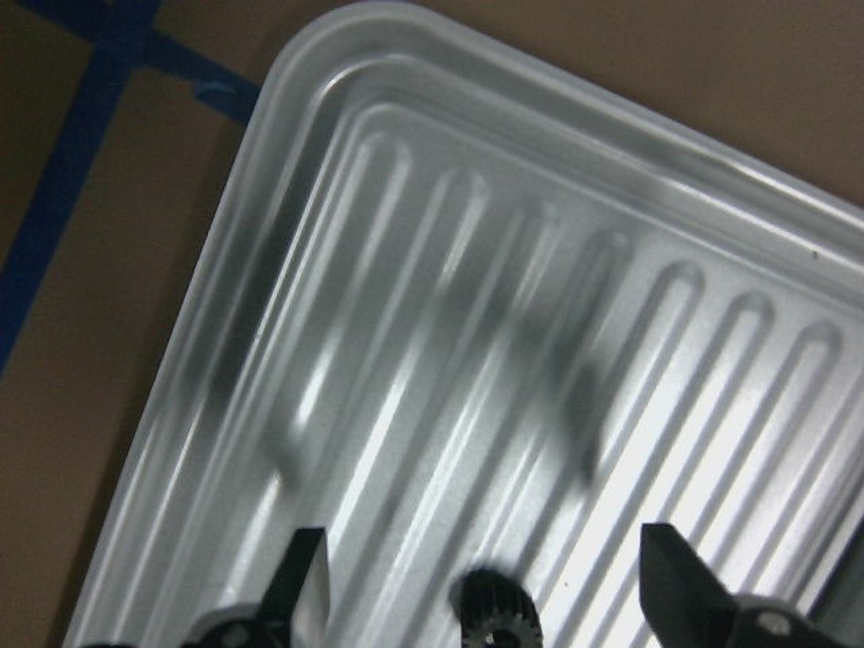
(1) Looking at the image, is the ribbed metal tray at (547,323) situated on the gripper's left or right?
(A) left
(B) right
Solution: (B) right
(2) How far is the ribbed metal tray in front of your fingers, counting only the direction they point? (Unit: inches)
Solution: 0.4 inches.
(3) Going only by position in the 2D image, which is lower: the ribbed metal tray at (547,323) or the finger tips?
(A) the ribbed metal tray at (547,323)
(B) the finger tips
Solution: (B) the finger tips
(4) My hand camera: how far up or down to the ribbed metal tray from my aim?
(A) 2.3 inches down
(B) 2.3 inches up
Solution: (B) 2.3 inches up
